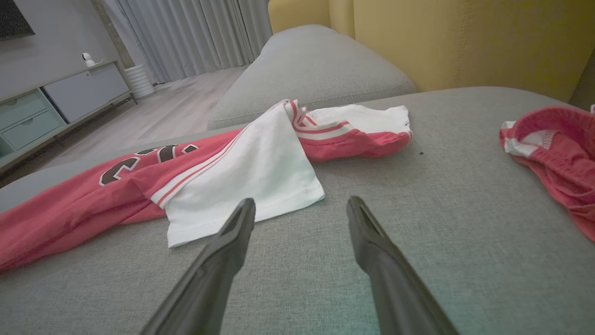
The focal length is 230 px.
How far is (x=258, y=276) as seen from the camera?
0.155m

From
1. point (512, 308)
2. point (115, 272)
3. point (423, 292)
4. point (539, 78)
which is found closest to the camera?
point (423, 292)

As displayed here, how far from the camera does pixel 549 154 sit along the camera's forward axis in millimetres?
167

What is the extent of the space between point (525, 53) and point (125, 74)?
10.985 feet

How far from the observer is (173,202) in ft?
0.685

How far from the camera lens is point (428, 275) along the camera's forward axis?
0.136m

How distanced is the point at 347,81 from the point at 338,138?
0.414m

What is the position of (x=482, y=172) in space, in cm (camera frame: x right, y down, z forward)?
(15.6, -1.1, 19.0)

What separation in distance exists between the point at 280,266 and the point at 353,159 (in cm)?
13.1

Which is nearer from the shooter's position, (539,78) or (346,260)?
(346,260)

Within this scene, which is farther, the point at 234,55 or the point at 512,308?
the point at 234,55

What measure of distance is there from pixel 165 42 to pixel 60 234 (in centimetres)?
394.9

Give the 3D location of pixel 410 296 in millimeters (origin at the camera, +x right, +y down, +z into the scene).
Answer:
(31, 30, 62)

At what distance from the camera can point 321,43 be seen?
98.0 centimetres

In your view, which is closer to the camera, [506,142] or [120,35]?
[506,142]

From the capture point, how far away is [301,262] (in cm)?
15.7

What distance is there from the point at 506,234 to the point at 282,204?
0.160 m

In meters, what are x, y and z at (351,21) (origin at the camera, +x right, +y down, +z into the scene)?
(0.322, -0.999, 1.371)

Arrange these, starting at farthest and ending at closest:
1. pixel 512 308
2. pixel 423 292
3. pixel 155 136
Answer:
pixel 155 136
pixel 512 308
pixel 423 292

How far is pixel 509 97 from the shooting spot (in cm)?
30.3

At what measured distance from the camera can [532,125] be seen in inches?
7.25

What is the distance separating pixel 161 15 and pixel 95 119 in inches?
65.79

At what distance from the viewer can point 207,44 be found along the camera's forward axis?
10.403 ft
